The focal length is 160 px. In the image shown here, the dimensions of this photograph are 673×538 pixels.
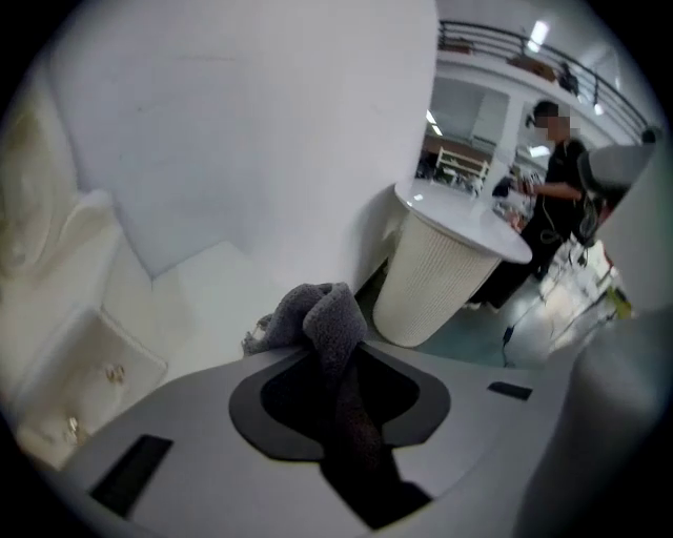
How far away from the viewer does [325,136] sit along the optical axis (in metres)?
0.269

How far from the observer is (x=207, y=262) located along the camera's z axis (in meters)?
0.182

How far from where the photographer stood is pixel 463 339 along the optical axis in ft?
3.076

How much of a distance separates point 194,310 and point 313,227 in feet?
0.986

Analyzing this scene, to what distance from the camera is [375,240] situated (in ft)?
2.741

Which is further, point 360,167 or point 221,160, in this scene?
point 360,167

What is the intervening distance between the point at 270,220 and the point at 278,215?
0.017 metres

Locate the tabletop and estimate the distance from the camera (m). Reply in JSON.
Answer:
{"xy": [195, 301], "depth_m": 0.137}

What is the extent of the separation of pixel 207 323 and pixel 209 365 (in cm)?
4.2

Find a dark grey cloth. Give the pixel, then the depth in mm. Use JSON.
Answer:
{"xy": [321, 314], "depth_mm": 85}

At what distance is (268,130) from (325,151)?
0.138 meters

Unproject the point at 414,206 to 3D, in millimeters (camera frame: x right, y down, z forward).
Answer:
(256, -197, 469)

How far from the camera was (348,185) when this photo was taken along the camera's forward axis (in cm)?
41.3

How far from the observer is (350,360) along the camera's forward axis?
0.093 metres

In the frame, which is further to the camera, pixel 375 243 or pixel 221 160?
pixel 375 243

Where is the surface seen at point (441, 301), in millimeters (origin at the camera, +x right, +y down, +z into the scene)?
(407, 133, 546)

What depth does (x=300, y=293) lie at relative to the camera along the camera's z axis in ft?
0.316

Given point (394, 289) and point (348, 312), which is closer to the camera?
point (348, 312)

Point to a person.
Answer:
[555, 194]

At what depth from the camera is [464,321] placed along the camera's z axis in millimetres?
1058
